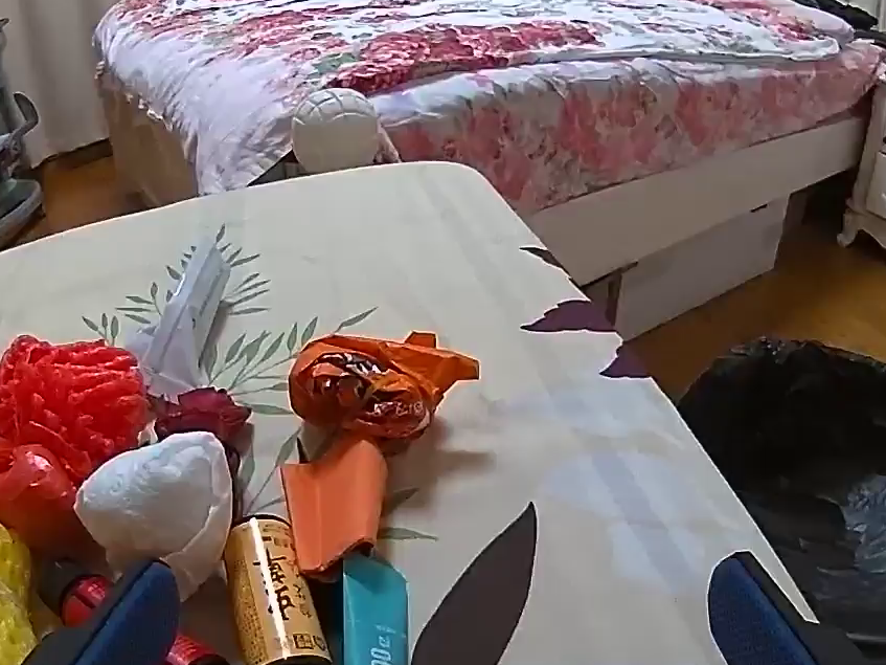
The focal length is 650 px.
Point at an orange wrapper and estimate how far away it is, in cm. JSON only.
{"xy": [370, 389], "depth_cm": 21.3}
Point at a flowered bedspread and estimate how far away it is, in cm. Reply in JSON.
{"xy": [562, 81], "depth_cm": 79.2}
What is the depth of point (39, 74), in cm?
211.8
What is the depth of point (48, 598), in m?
0.165
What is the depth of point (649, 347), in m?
1.307
